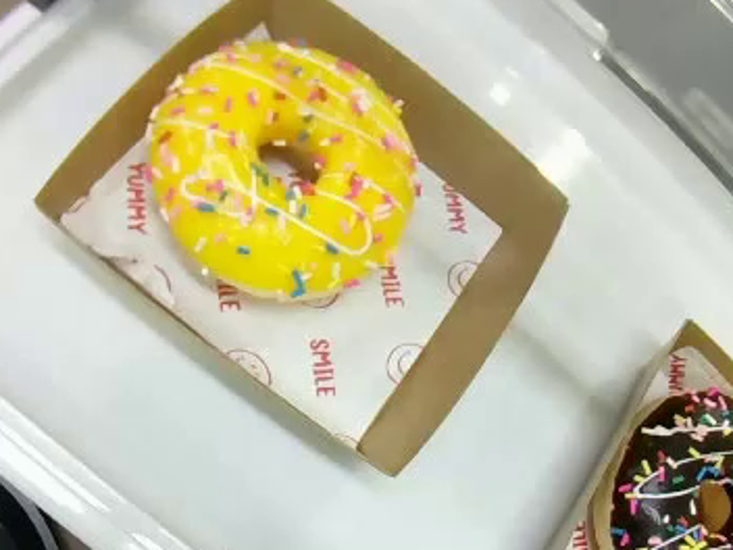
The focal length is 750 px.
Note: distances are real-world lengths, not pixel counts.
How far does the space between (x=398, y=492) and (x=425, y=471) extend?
0.042 ft

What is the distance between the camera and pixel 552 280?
30.2 cm

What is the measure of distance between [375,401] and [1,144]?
0.16m

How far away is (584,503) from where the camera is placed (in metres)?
0.26

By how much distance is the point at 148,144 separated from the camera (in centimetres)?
25.1

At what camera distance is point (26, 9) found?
0.788ft

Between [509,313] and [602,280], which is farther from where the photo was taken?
[602,280]

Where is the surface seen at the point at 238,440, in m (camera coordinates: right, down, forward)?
(-0.042, 0.054, 0.242)

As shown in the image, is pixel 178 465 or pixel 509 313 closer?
pixel 178 465

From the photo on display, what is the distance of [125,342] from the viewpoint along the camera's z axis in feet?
0.78

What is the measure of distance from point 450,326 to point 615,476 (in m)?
0.08

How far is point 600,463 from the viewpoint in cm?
26.9

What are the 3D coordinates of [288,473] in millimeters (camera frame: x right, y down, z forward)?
(-26, 66, 244)

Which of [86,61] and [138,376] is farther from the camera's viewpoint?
[86,61]

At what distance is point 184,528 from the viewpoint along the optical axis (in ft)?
0.74

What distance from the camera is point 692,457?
0.26 meters

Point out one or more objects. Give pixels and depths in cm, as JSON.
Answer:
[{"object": "yellow donut", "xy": [282, 173], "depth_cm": 25.4}, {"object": "dark sprinkled donut", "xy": [700, 511], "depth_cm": 25.7}]

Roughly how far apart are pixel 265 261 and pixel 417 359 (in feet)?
0.23
